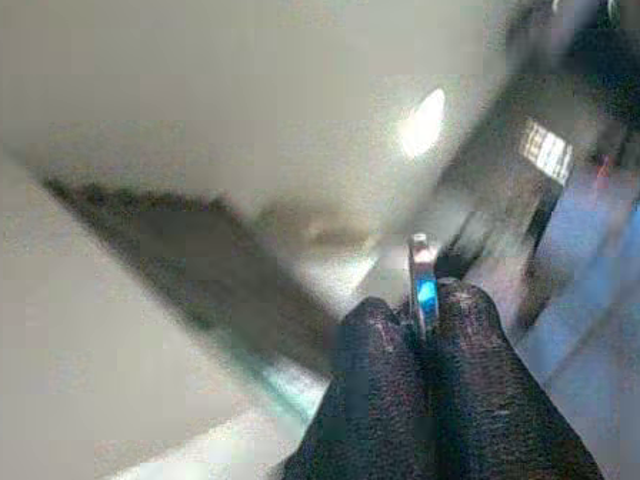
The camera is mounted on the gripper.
The distance from the camera to the surface at (502,400) is 0.063 metres.
The vector from the surface at (465,369) to the surface at (573,449) has a length of 0.015 metres.
The picture puts the surface at (447,380) at a depth of 0.069 metres.
